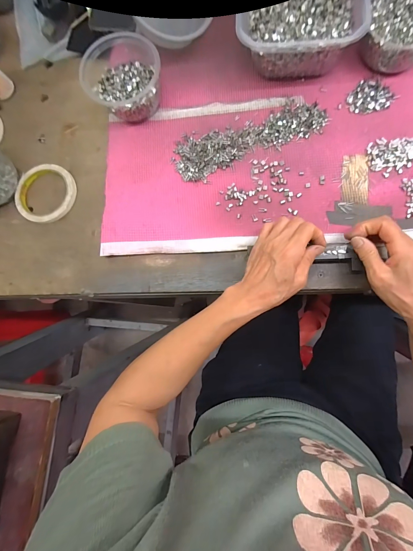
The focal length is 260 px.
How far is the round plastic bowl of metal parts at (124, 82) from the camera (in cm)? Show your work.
Edge pixels: (125, 31), (126, 122)
Physical size ≈ 13.9 cm
Size in pixels = √((126 − 125)² + (122 − 31)²) = 91 px
Depth = focal length × physical size / size in pixels = 260 × 13.9 / 91 = 39.7 cm
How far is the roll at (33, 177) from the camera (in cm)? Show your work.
Edge pixels: (14, 193), (77, 193)
Physical size ≈ 10.1 cm
Size in pixels = 77 − 14 = 63 px
Depth = focal length × physical size / size in pixels = 260 × 10.1 / 63 = 41.7 cm
